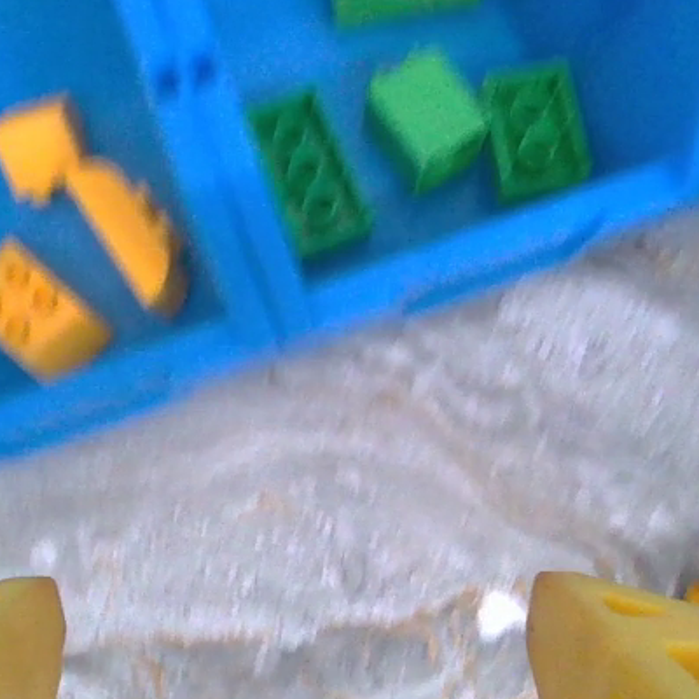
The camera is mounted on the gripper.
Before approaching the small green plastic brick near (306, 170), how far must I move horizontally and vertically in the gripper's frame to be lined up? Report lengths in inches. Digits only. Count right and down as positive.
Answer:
(0.2, -0.8)
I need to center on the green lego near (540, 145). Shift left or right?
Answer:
right
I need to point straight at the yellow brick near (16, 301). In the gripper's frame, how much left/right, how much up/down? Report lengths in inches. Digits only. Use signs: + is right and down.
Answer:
(-4.3, 1.0)
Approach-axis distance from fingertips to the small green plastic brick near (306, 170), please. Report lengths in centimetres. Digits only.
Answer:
20.7
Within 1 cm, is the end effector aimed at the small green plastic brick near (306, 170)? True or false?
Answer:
False
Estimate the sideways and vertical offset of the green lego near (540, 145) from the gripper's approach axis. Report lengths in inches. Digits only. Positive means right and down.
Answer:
(3.8, -1.2)
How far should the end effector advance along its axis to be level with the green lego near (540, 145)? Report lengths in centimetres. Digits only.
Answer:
20.5
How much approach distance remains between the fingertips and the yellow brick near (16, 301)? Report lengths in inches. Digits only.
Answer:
7.3
